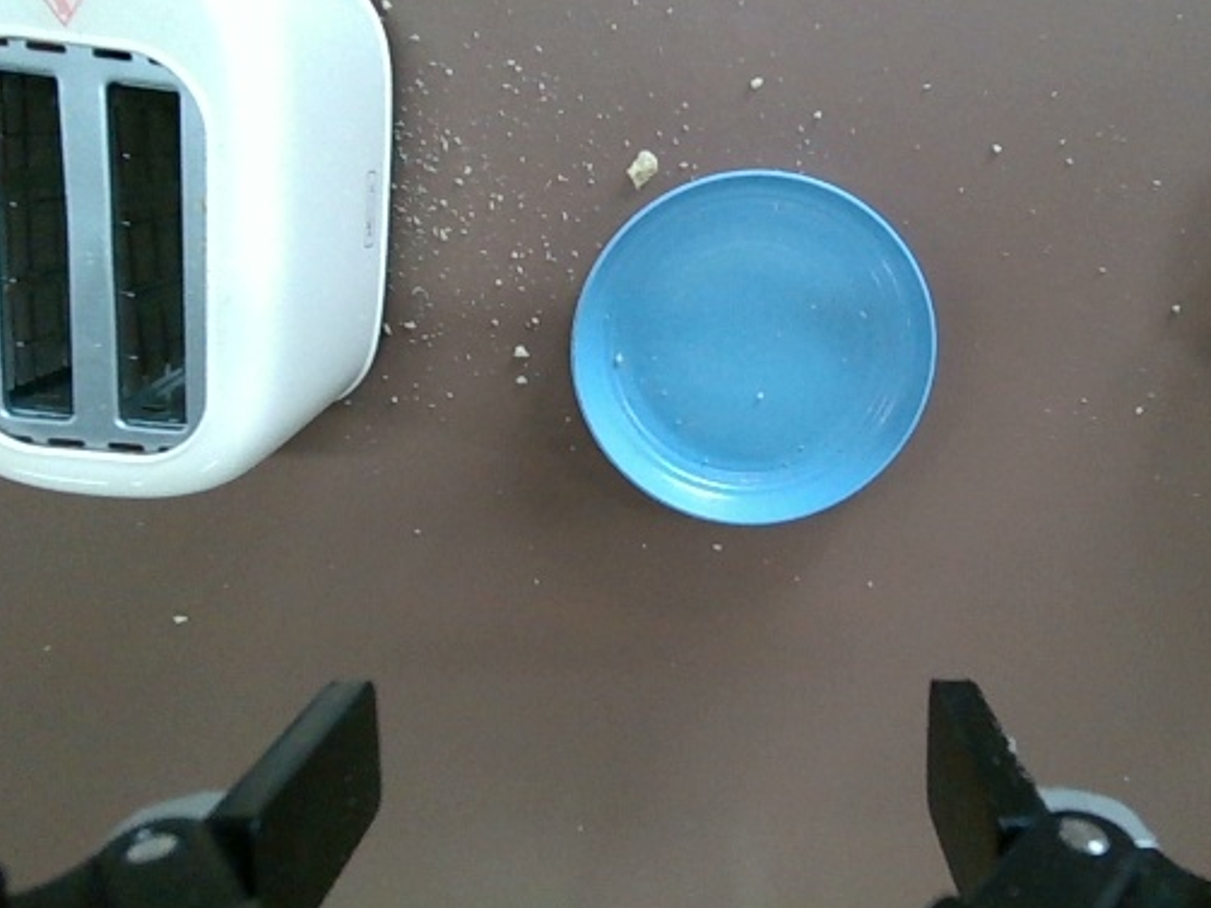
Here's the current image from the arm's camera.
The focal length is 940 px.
Would someone who claims the white toaster lies left of the image centre be mistaken?
No
Suppose the lens faces north horizontally: is the white toaster more to the east or west of the image centre?
West
